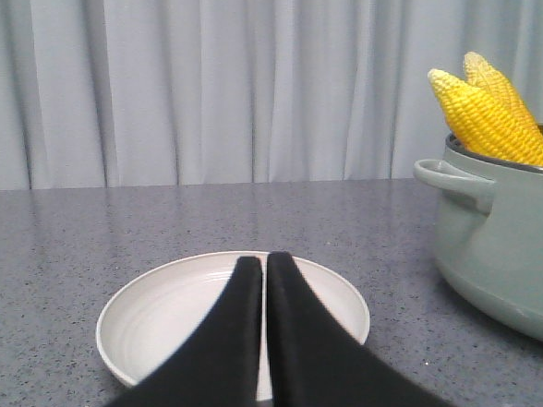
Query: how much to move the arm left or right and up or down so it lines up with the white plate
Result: left: 8.9 centimetres, then down: 17.2 centimetres
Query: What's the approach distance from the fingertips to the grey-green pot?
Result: 18.6 centimetres
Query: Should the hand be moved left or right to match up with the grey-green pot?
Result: right
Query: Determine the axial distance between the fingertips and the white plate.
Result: 19.4 centimetres
